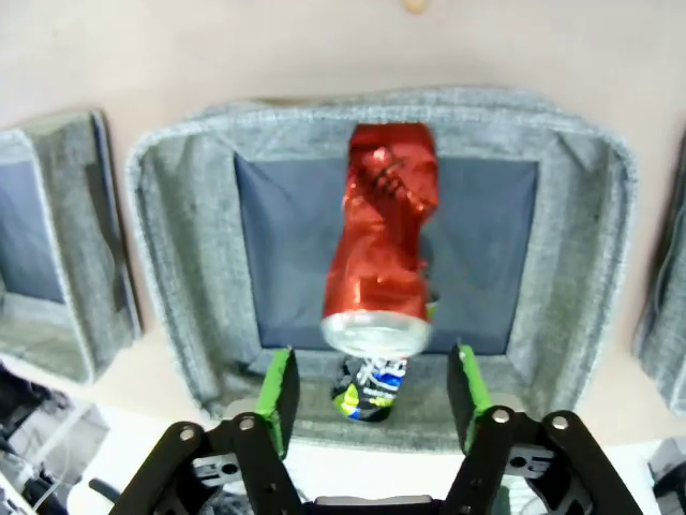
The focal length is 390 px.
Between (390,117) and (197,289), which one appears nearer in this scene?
(390,117)

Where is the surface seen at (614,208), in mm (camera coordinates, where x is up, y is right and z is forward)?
(33, 151, 178)

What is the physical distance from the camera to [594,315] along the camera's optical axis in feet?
0.680

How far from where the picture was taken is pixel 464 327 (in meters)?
0.292

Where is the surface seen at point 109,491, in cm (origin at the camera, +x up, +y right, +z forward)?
(-33.5, -34.7, 45.2)

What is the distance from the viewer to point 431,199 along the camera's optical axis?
19.5 cm

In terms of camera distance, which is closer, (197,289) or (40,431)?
(197,289)

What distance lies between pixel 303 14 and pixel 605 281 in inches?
9.87

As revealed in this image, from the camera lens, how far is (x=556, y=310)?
10.01 inches

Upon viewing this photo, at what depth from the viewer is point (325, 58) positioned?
23.0 cm

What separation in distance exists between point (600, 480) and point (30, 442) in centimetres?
322.1

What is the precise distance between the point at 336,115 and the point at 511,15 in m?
0.148

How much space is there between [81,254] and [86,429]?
7.673 ft

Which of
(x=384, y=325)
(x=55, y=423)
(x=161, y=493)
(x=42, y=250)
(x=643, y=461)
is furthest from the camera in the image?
(x=55, y=423)

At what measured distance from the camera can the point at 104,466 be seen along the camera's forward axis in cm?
48.8

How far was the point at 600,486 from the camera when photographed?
0.217 ft

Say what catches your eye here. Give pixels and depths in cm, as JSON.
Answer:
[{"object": "dark blue can", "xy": [371, 392], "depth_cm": 27.0}, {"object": "red can", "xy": [384, 246], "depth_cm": 17.5}]

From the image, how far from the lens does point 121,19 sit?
9.10 inches
